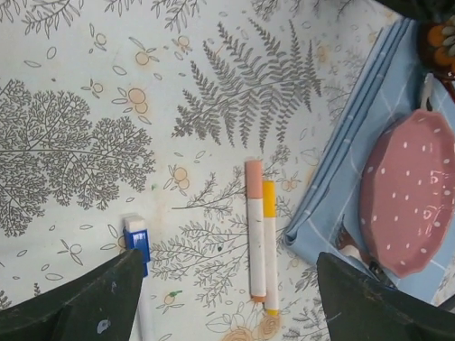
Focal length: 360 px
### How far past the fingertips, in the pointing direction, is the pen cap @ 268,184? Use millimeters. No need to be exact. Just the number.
127

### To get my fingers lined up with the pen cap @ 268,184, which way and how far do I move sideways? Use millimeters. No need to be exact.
31 to the right

